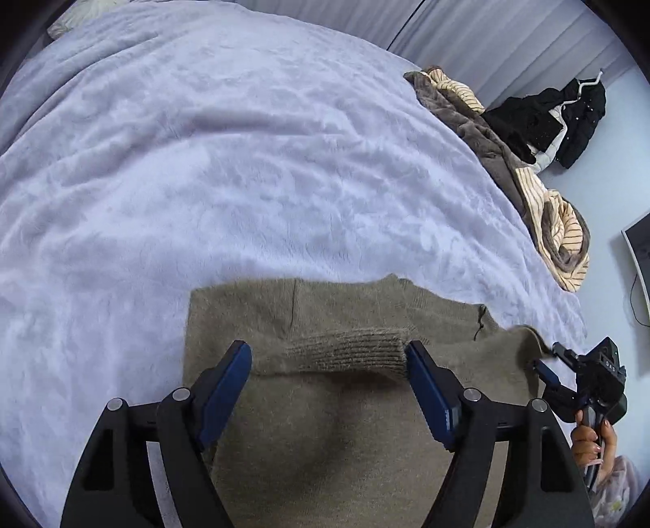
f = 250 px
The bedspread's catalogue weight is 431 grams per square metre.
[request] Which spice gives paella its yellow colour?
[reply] Saffron
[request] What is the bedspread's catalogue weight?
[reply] The bedspread's catalogue weight is 431 grams per square metre.
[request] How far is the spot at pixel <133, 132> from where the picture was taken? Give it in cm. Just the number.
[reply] 21.4
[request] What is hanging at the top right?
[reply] It is a dark jacket or similar garment on a hanger.
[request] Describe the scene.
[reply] A black gripper with blue pads reaches over a bed, with a garment laid out in front of it. Other clothes lie at the bed's far edge and hang on the wall beyond. At the right, a person's hand holds a second black device.
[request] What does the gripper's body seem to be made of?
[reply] Black plastic
